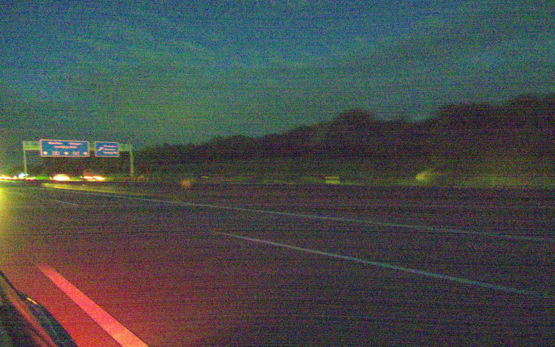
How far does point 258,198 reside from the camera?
1372 cm

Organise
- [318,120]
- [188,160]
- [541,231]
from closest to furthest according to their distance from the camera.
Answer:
[541,231]
[318,120]
[188,160]

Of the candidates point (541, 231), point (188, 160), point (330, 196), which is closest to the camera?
point (541, 231)

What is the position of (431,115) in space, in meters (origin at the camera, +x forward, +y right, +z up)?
(34.63, 18.98, 6.70)

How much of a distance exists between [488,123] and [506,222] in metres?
29.3

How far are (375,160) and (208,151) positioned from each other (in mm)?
44483

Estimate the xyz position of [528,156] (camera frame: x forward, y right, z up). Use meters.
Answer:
(25.13, 22.24, 1.32)

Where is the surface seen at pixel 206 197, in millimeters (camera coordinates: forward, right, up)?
(16336, -3786, -1366)

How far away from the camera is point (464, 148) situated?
96.5ft

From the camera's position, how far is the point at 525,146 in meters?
25.9

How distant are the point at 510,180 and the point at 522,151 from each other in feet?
19.9

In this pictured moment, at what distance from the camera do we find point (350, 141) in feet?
121

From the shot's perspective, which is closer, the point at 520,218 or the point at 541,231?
the point at 541,231

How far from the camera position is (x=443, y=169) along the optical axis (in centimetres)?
2784

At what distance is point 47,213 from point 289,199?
10231 millimetres

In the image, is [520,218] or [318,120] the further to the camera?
[318,120]

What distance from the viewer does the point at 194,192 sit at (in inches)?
679

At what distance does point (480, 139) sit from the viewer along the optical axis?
2917cm

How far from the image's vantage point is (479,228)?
7.16 metres

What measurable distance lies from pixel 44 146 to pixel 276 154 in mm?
51108

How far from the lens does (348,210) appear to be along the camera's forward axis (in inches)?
412

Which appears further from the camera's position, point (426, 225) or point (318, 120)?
point (318, 120)

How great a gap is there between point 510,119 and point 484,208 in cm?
2555
